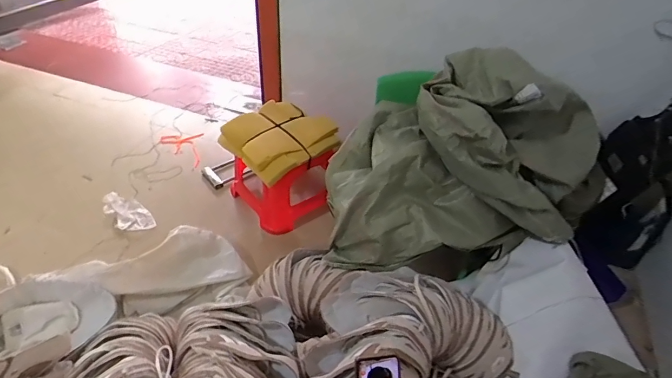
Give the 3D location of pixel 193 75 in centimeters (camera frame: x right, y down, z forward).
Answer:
(-79.0, -62.8, 225.1)

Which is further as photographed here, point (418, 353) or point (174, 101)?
point (174, 101)

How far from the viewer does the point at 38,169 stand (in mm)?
1460

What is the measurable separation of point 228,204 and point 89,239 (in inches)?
16.81

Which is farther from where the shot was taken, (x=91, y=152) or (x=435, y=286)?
(x=91, y=152)

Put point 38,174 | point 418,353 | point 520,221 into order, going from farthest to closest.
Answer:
point 38,174 → point 520,221 → point 418,353

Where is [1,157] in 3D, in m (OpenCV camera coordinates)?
(-1.235, -0.115, 1.502)

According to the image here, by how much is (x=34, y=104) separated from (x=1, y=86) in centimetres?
25.5

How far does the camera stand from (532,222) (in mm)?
1000

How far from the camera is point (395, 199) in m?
1.014

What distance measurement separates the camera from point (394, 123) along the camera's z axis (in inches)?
43.31

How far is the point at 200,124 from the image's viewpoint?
5.786ft

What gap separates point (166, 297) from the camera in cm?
107.7

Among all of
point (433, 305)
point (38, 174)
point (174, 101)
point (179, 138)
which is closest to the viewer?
point (433, 305)

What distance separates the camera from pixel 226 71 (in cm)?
234.4

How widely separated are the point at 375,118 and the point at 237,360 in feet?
2.186

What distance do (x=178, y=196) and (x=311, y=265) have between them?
0.630 m

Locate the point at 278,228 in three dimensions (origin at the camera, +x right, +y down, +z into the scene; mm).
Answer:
(-187, 129, 1316)

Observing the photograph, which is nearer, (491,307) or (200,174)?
(491,307)

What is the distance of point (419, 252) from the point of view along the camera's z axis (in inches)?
39.32

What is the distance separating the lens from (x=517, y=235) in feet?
3.409

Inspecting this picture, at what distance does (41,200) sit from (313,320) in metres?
1.023

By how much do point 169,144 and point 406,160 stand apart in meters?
1.070
